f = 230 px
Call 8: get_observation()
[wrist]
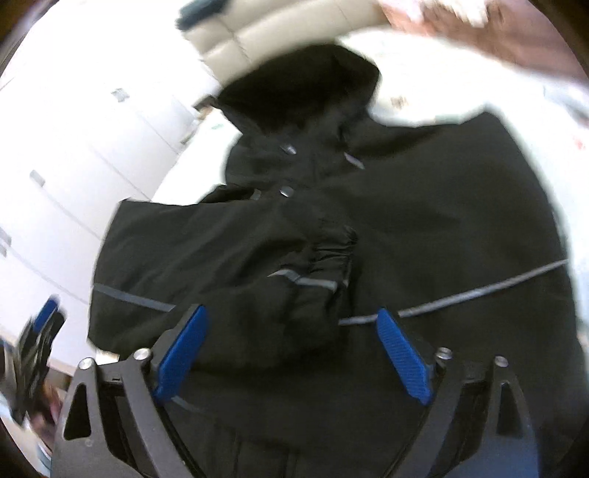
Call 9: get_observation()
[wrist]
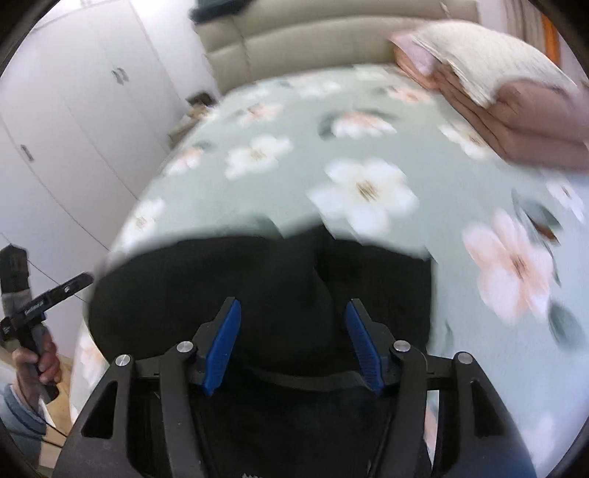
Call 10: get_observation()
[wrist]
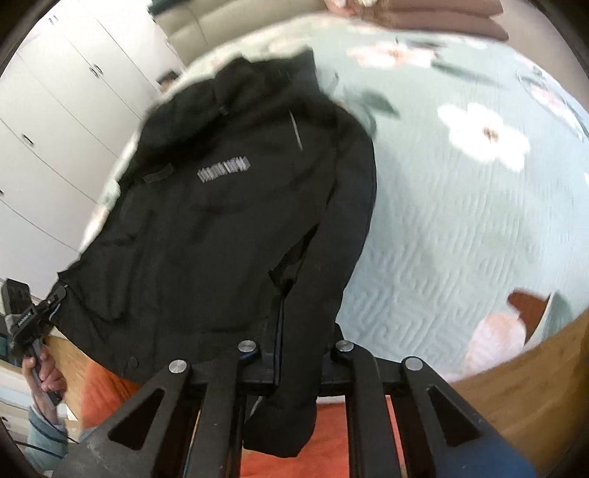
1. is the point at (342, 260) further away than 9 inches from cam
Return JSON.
{"result": false}
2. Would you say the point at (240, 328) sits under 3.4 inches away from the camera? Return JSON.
{"result": false}
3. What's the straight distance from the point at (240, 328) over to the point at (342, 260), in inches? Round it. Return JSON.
{"result_in": 4}
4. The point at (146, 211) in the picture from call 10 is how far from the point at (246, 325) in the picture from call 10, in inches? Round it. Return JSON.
{"result_in": 10}
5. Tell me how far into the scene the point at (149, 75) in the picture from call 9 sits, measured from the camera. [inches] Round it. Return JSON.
{"result_in": 44}
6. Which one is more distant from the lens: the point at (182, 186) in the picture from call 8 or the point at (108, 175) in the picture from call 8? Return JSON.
{"result": "point at (108, 175) in the picture from call 8"}
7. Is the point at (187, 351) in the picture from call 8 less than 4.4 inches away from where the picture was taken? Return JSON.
{"result": true}
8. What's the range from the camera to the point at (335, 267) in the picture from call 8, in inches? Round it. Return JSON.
{"result_in": 6}
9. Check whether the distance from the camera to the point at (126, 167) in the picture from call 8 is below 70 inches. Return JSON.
{"result": true}
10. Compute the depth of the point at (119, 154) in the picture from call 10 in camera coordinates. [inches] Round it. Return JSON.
{"result_in": 47}
